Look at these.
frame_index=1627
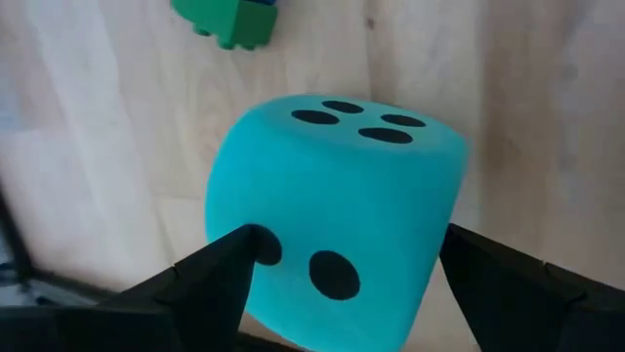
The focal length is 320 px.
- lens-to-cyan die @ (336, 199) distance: 8.4 cm
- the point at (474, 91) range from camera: 12.7 cm
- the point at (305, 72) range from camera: 15.7 cm
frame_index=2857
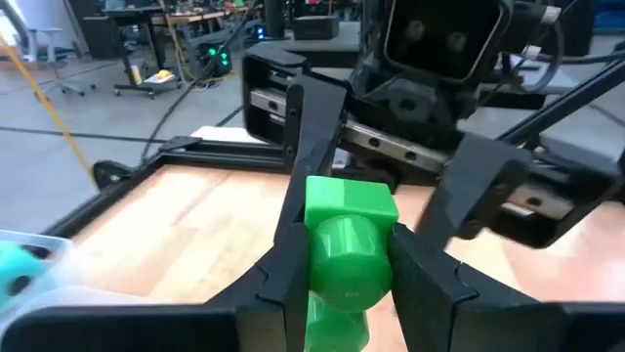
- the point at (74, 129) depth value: 300.9 cm
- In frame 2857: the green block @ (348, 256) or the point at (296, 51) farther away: the point at (296, 51)
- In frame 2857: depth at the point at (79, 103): 370.4 cm
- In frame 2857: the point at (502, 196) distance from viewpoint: 14.1 cm
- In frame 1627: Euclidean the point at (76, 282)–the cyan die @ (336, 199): 41.2 cm
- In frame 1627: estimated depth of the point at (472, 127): 13.2 cm
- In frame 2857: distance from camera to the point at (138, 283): 33.5 cm
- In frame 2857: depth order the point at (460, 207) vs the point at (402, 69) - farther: the point at (402, 69)
